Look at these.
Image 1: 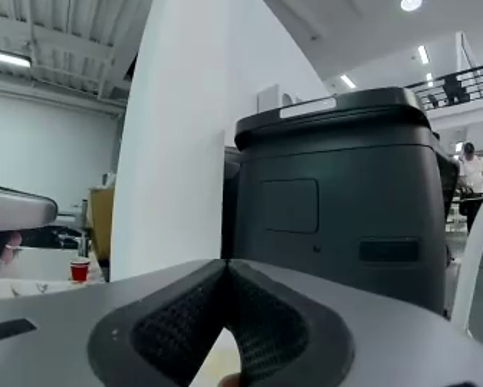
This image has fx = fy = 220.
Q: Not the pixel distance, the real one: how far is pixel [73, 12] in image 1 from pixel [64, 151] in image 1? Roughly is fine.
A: 229 cm
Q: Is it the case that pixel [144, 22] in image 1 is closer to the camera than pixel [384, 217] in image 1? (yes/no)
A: no
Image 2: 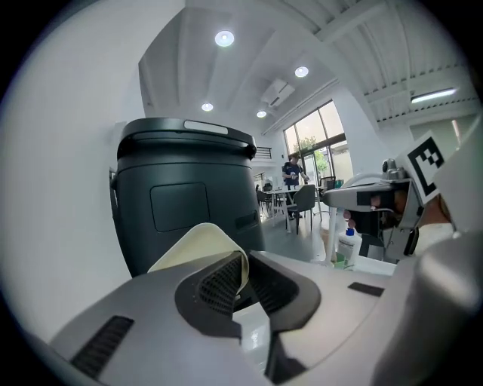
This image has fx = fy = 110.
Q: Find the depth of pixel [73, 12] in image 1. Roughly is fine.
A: 146 cm
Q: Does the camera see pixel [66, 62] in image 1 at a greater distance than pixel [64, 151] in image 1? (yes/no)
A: no
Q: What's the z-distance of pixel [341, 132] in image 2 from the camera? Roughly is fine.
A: 321 cm
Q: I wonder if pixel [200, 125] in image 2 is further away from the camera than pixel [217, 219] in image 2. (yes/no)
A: no
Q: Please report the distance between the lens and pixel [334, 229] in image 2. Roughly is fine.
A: 25 cm
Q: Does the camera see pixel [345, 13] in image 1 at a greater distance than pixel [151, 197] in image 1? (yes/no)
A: yes
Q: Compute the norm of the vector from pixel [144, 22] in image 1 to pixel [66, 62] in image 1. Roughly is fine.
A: 192 cm
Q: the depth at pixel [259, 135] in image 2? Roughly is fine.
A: 642 cm
